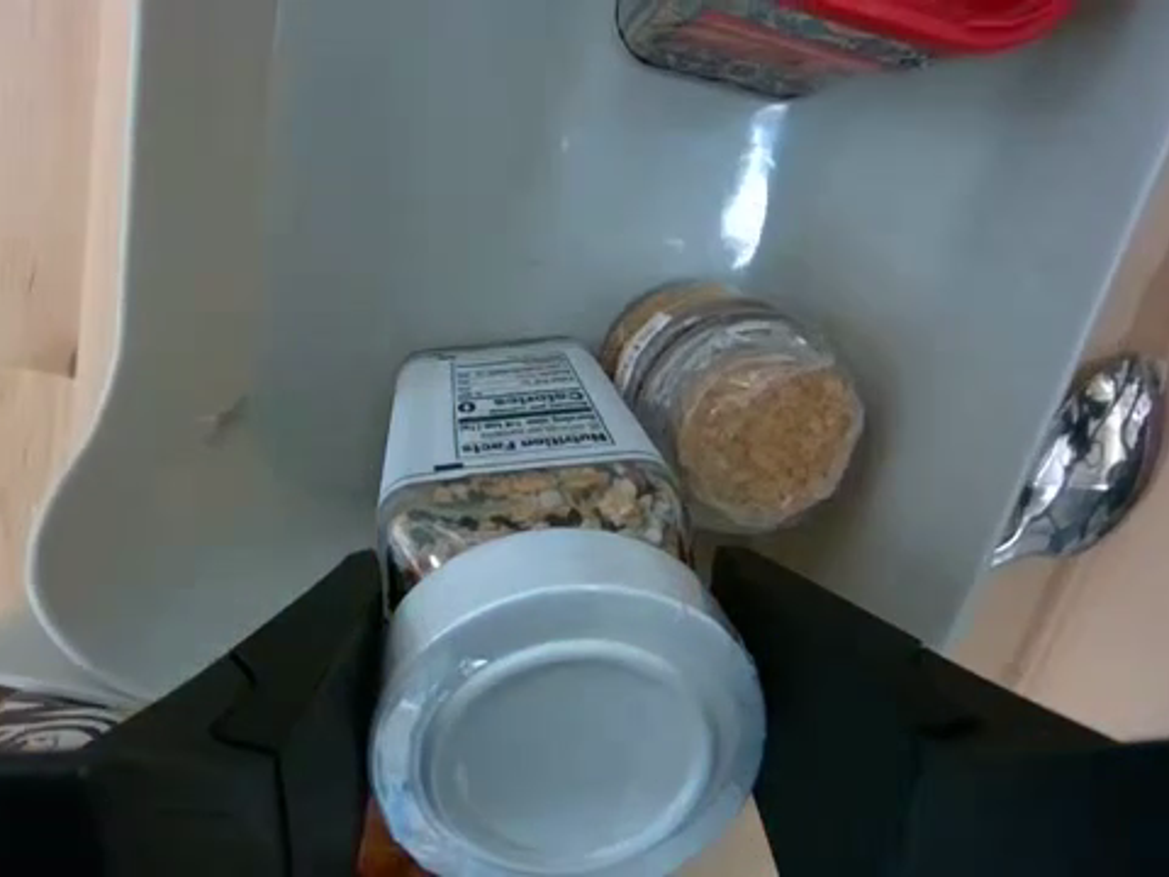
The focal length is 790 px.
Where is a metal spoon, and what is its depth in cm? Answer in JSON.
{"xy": [1087, 483], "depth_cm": 18.7}
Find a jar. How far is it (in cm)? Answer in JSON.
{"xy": [729, 376], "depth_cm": 13.2}
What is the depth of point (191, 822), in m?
0.051
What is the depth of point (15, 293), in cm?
18.3
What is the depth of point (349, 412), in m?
0.188
